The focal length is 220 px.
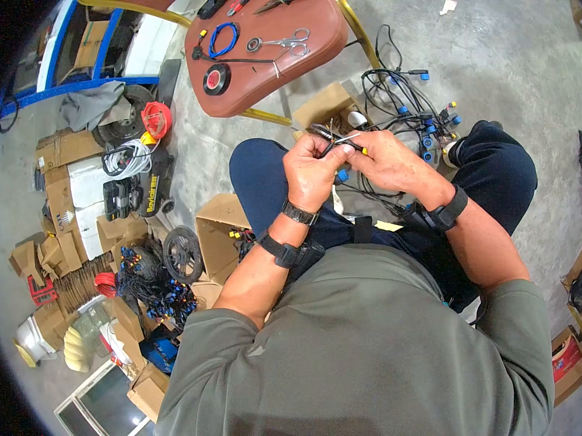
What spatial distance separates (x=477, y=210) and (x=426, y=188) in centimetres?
8.3

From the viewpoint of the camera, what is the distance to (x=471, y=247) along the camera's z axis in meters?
0.224

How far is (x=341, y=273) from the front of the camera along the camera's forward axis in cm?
29.4

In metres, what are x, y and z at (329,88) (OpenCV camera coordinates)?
(0.109, -0.405, 0.604)

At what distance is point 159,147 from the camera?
1124mm

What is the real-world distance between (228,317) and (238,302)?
0.035m

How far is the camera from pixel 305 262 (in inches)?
14.46

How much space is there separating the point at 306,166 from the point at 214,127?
0.921 metres

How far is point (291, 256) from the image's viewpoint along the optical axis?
0.336m

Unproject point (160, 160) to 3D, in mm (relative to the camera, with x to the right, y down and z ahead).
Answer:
(-791, -343, 1143)

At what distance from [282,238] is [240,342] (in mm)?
161

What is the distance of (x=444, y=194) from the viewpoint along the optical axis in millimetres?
236

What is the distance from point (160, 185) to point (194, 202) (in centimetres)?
27.6

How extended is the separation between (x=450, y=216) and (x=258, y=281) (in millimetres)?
289

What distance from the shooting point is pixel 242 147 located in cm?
41.4

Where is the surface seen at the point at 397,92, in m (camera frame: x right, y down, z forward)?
(0.352, -0.438, 0.612)

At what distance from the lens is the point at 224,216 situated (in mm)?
798

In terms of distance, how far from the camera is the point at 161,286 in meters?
1.340
